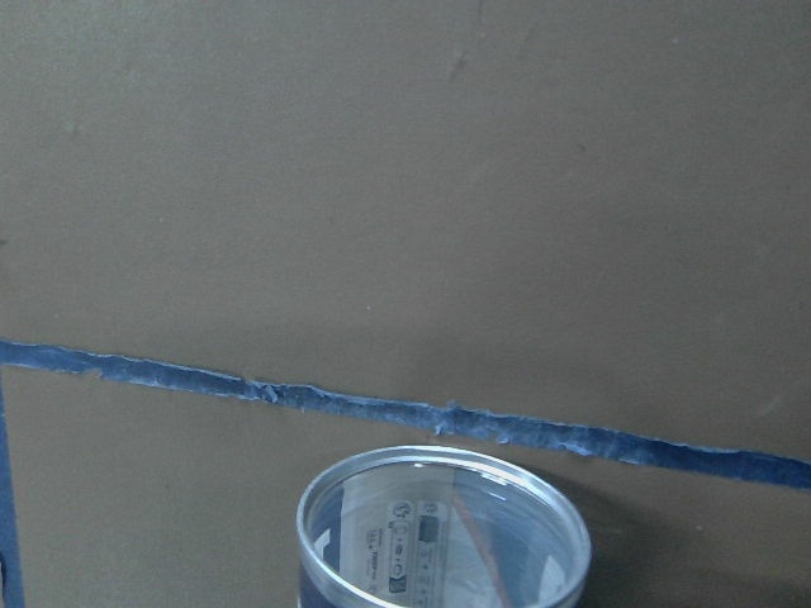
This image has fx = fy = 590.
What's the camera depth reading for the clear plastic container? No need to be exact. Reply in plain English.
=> The camera sees the clear plastic container at a depth of 188 millimetres.
